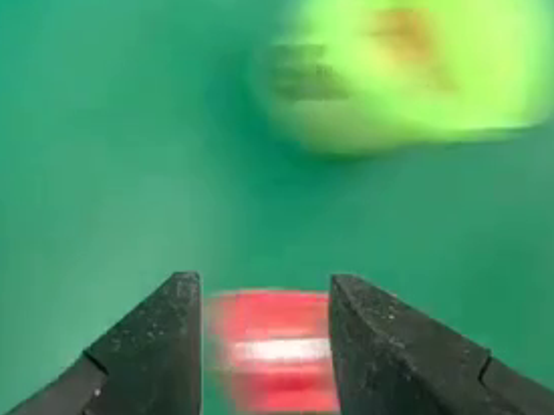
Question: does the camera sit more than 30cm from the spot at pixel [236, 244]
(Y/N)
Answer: Y.

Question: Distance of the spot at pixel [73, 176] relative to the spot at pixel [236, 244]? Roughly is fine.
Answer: 11cm.

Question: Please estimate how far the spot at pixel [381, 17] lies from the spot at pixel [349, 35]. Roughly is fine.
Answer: 12cm.

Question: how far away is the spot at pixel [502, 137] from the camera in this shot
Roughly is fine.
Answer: 56cm.

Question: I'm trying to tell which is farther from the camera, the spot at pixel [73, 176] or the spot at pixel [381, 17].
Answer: The spot at pixel [381, 17].

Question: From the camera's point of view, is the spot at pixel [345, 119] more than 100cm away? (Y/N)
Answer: N.

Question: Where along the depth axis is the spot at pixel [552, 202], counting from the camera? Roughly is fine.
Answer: 57cm.

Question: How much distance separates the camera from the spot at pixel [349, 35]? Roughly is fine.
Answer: 37cm.

